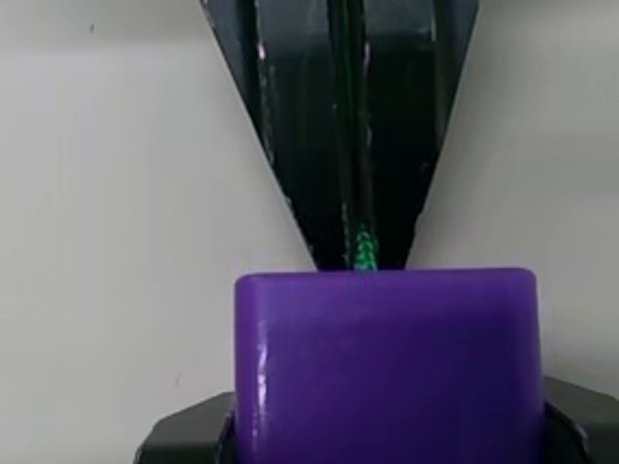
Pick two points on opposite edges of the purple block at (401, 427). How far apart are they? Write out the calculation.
Physical size ≈ 2.8 cm
Endpoints: (236, 432), (541, 424)
Apparent size = sqrt((541 - 236)^2 + (432 - 424)^2) = 305 px
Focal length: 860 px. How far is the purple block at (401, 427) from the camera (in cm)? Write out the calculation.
Depth = focal length * physical size / apparent size = 860 * 2.8 / 305 = 7.9 cm
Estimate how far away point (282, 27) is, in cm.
8.3
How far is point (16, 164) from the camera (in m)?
0.113
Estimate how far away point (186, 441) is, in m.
0.078
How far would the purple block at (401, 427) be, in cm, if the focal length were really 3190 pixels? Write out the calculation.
Depth = focal length * physical size / apparent size = 3190 * 2.8 / 305 = 29.3 cm
